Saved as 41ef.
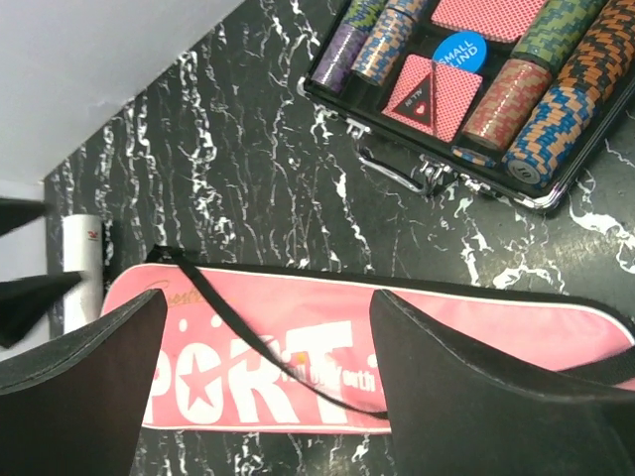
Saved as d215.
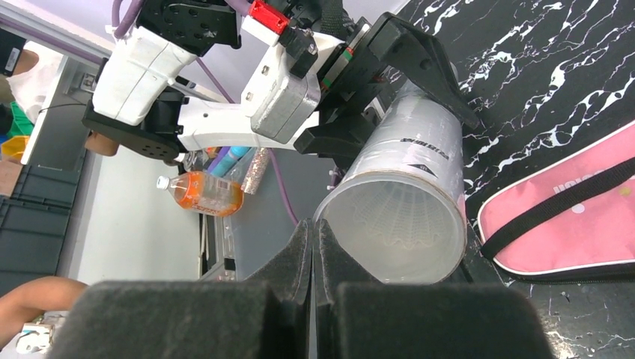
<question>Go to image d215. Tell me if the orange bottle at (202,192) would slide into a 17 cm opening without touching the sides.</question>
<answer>yes</answer>
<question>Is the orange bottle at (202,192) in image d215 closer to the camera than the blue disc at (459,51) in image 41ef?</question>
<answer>no</answer>
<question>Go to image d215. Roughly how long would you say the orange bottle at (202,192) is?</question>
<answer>20.6 cm</answer>
